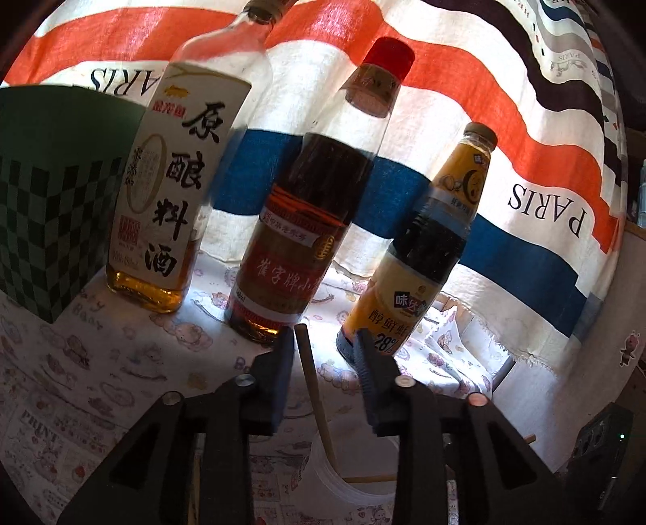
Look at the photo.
(1) From the camera, how far is pixel x=345, y=302?
Solution: 28.9cm
(2) Say the depth of pixel x=238, y=159.
Solution: 15.5cm
(3) Of pixel x=477, y=281 and pixel x=287, y=102, which has the smaller depth?
Solution: pixel x=287, y=102
(4) the camera and pixel x=521, y=285 less than 9cm apart?
Solution: no
(5) So how far away from us is pixel x=116, y=293 in this picture?
Solution: 13.3cm
